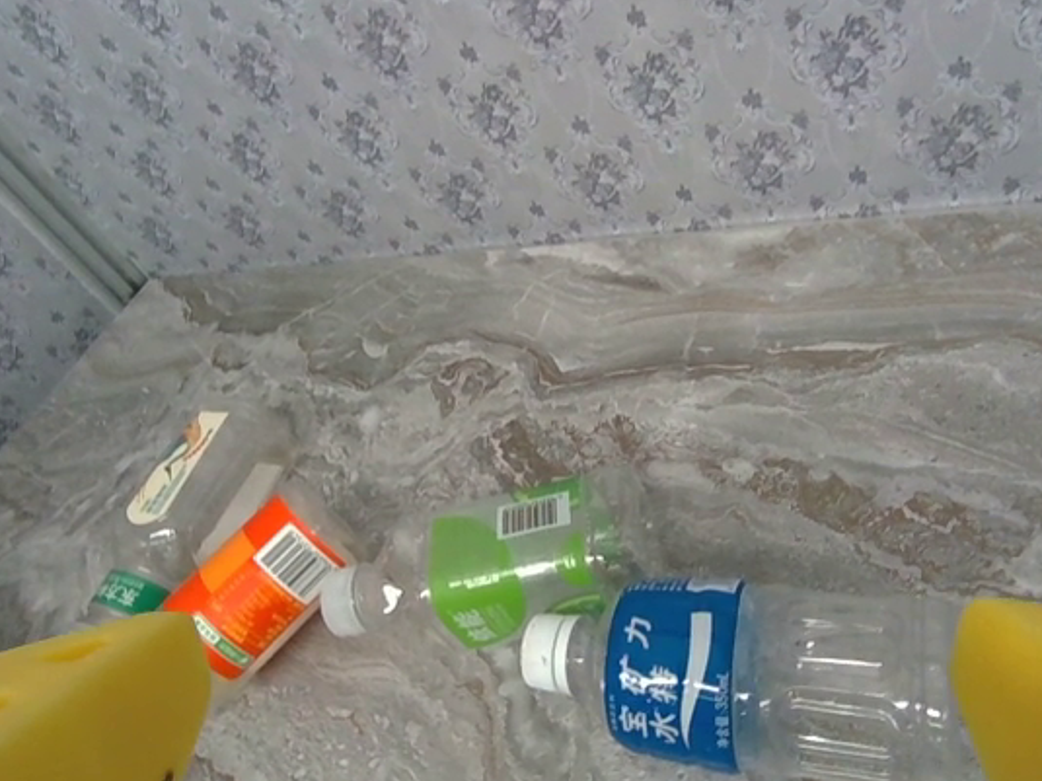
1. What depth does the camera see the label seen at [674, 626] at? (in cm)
27.2
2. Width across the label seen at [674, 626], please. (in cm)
4.4
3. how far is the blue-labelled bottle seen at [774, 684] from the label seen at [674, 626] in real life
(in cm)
3.8
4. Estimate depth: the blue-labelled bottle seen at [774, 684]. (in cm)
25.4
